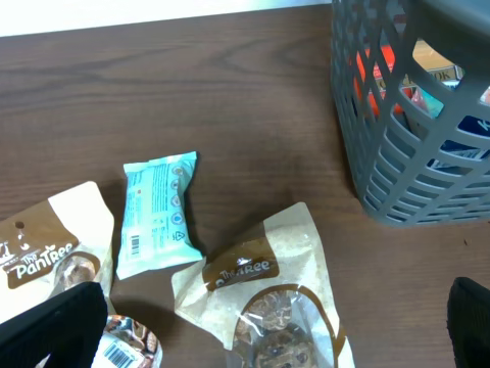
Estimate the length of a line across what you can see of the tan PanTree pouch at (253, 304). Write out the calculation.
Actual span ~ 12.5 cm
Edges: (191, 322), (329, 284)
Apparent span = sqrt((329 - 191)**2 + (322 - 284)**2) = 143 px
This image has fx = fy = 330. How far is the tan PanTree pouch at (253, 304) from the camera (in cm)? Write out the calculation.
Depth = focal length * actual span / apparent span = 330 * 12.5 / 143 = 28.8 cm
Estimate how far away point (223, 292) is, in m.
0.28
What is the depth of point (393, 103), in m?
0.18
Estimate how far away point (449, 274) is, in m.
0.33
